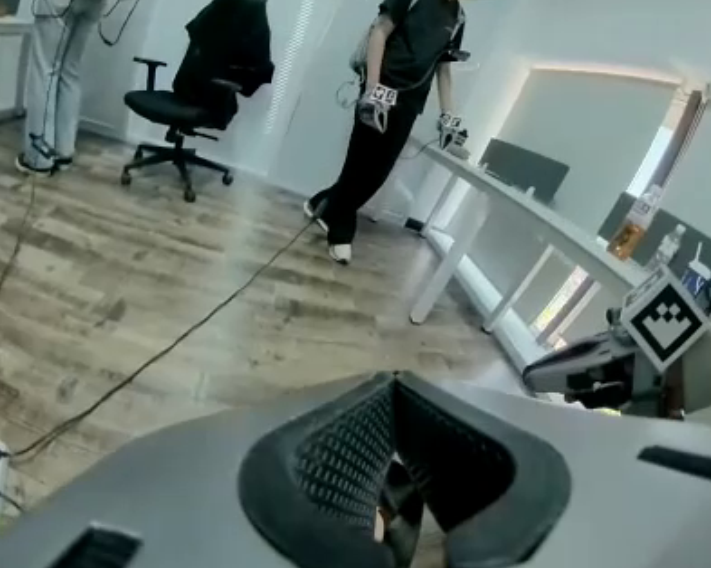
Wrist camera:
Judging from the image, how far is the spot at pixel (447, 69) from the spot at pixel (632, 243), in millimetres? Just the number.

1188

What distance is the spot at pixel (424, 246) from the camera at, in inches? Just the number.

83.8

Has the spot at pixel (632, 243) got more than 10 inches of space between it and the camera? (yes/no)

yes

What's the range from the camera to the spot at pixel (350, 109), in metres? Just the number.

1.642

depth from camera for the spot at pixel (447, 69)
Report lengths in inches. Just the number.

42.3

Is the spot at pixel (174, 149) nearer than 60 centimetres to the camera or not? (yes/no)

no

